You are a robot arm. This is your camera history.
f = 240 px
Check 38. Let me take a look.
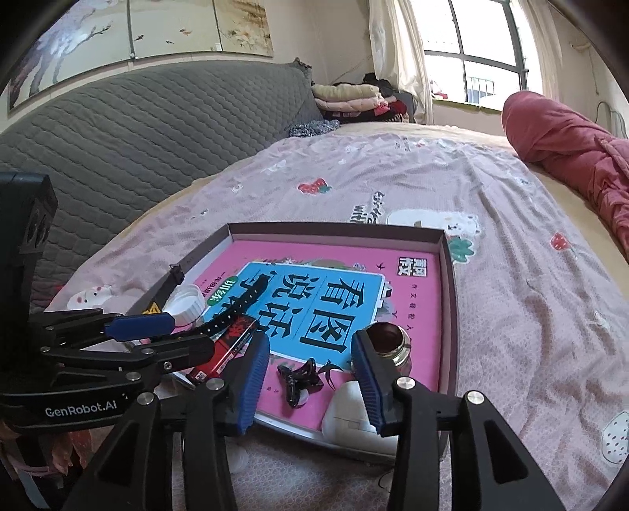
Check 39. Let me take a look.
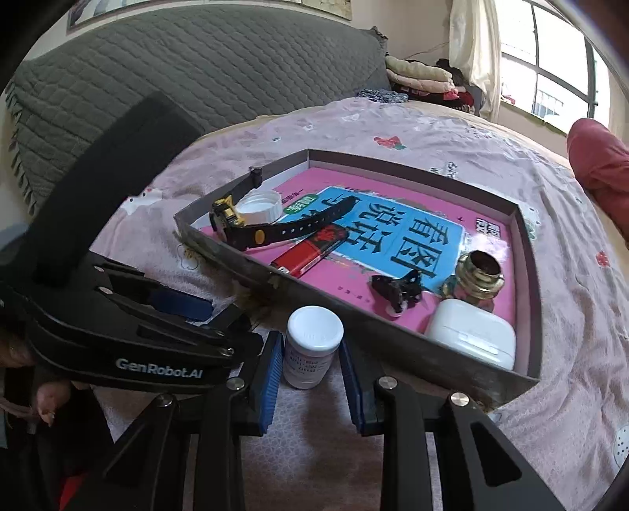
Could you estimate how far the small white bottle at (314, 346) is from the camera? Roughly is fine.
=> 0.10 m
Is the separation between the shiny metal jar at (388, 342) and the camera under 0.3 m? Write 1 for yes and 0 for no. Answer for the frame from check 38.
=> 1
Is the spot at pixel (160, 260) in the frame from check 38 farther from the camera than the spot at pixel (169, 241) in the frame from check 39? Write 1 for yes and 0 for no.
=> 1
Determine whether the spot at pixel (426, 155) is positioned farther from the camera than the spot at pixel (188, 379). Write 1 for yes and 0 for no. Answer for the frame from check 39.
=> 1
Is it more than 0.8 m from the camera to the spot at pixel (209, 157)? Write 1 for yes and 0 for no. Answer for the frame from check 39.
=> 0
